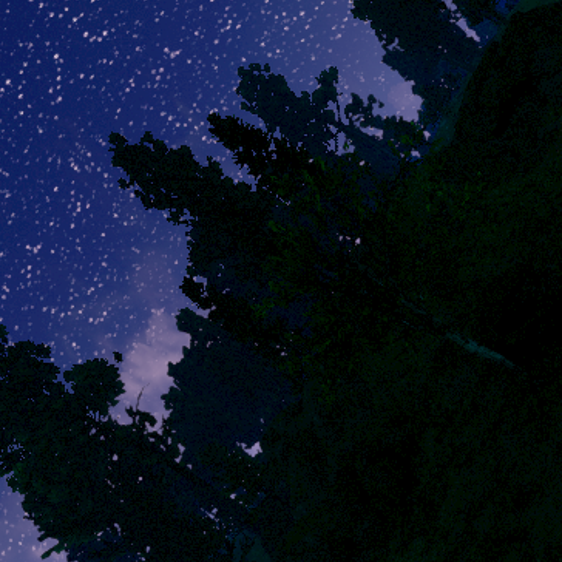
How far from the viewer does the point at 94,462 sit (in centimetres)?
8040

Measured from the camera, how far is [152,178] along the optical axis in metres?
69.6

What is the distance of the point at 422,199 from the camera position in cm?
3233

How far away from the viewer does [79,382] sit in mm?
70402

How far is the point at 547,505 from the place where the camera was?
10738 mm

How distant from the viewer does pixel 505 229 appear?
26.0 metres

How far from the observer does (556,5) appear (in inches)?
1188

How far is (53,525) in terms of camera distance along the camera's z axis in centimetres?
7452

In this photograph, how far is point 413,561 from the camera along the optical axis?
61.6 ft
